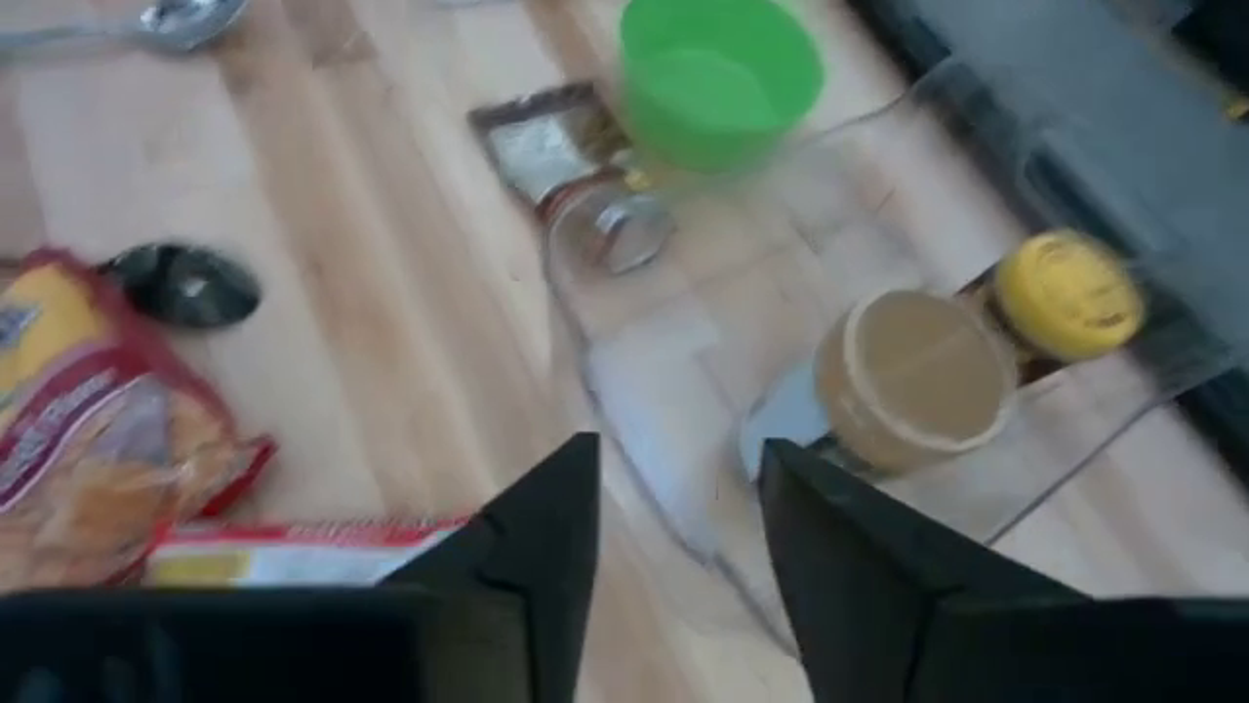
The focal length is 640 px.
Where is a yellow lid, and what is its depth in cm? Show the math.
Location: (1068, 293)
Opposite edges: (1026, 242), (1107, 349)
Apparent size = √((1107 − 1026)² + (349 − 242)²) = 134 px
Actual size ≈ 4.7 cm
Depth = focal length × actual size / apparent size = 640 × 4.7 / 134 = 22.4 cm
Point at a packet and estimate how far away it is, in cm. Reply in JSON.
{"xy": [553, 137], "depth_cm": 35.4}
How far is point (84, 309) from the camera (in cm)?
23.0
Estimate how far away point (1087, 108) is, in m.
1.966
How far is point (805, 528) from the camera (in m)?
0.084
